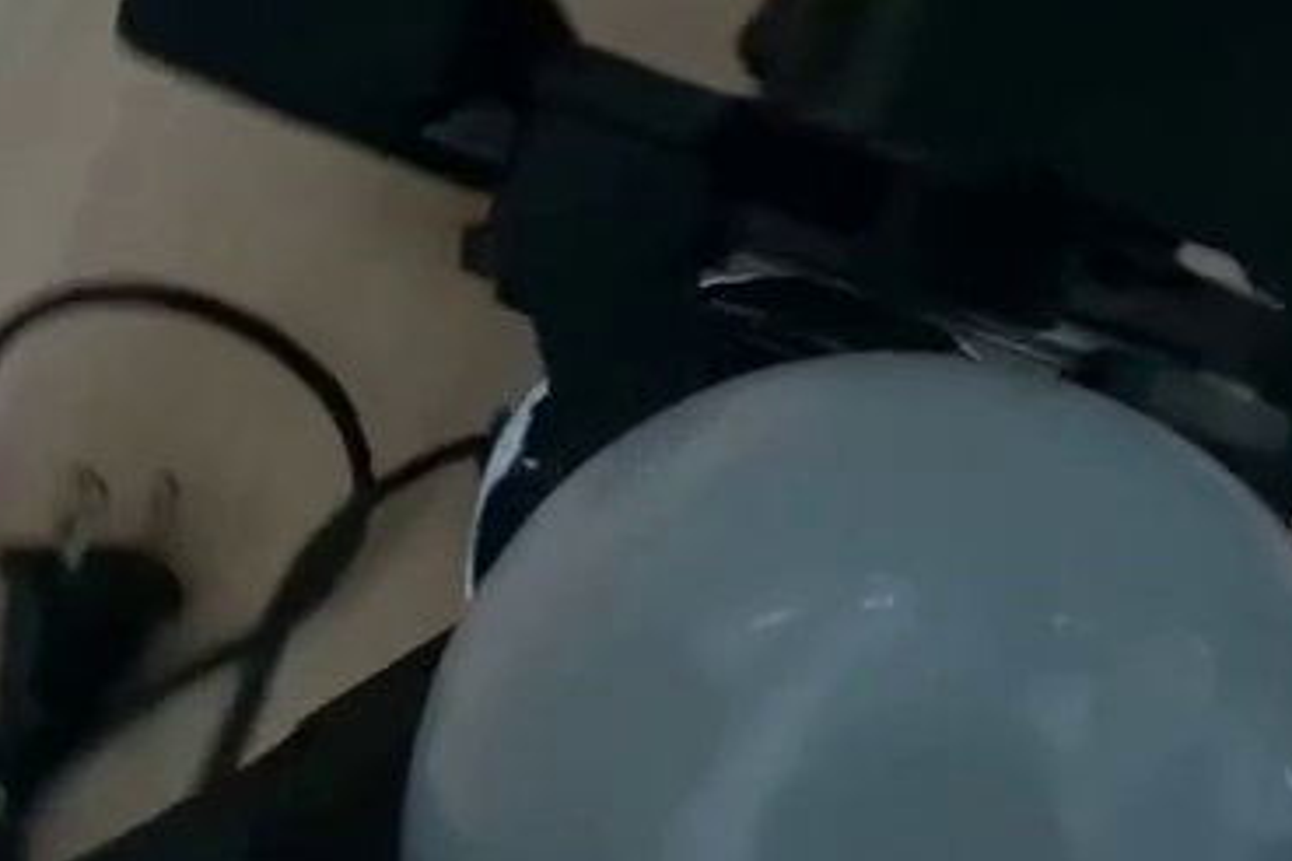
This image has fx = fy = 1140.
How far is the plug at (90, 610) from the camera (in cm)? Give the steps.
Physical size ≈ 4.4 cm
Edges: (88, 731), (93, 475)
Size in the image = √((93 − 88)² + (731 − 475)²) = 256 px
Depth = focal length × physical size ÷ size in the image = 1140 × 4.4 ÷ 256 = 19.6 cm
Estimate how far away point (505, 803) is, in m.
0.066
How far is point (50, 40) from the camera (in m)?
0.193
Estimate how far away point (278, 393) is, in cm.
19.9
